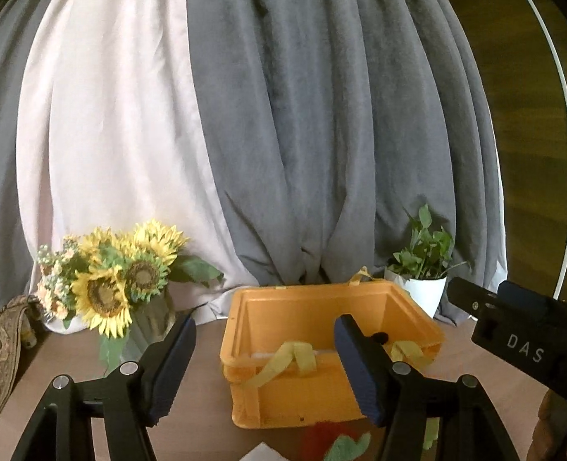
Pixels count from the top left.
> Find the depth of pixel (334, 53).
43.1 cm
> Give the range difference of pixel (167, 328) relative to pixel (342, 390).
10.8 cm
> Is pixel (337, 383) further away from the camera than pixel (452, 222)? Write 1 for yes and 0 for no.
0
> From where this photo was taken, how far away is pixel (332, 51)?
43.6 cm
> Less than 100 cm between the lens and pixel (181, 191)? Write 1 for yes and 0 for no.
1
